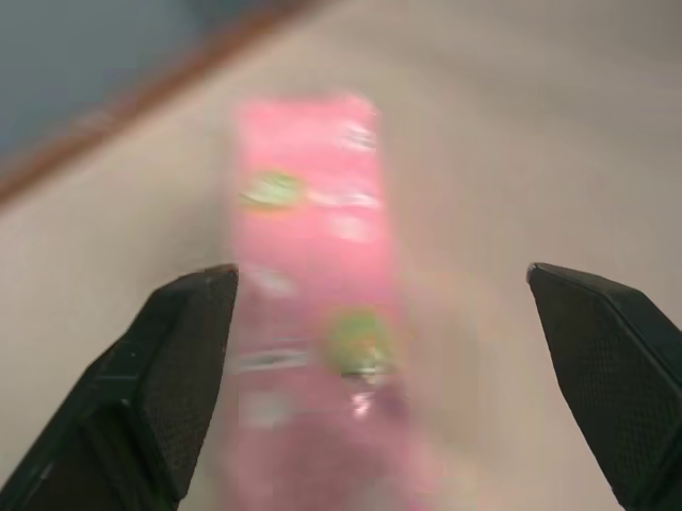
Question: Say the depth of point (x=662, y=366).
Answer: 6 centimeters.

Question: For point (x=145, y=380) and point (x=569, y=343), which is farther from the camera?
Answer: Point (x=569, y=343).

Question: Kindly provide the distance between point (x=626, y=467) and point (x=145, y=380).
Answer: 8 centimeters.

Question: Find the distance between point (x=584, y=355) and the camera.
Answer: 8 centimeters.

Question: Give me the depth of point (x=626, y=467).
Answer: 7 centimeters.

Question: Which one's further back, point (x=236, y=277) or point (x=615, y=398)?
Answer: Point (x=236, y=277).

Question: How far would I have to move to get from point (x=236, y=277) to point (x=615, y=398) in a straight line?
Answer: 8 centimeters.

